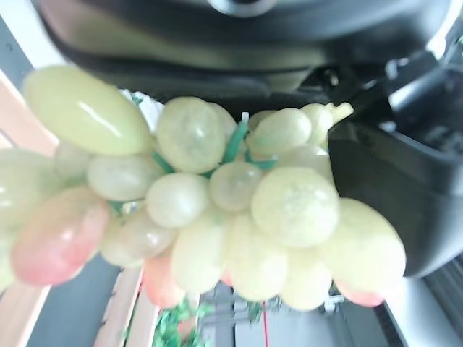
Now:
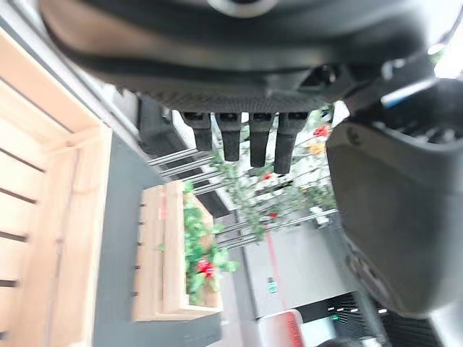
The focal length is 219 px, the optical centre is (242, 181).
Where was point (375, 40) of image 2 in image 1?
on the gripper
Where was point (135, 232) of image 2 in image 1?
[103, 306]
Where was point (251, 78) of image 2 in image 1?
on the gripper
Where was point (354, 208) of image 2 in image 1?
on the gripper
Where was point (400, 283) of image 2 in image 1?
on the gripper
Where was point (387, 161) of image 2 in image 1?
on the gripper
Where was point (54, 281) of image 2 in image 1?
out of view
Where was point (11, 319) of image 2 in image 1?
out of view
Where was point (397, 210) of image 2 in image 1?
on the gripper
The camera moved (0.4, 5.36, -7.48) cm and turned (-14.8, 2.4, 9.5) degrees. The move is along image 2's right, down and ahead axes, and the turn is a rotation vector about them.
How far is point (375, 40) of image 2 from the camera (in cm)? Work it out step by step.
In image 1: it moves with the camera, so can't triangulate
Estimated depth ≈ 4.7 cm
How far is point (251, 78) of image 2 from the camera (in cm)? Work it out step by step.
In image 1: it moves with the camera, so can't triangulate
Estimated depth ≈ 5.4 cm
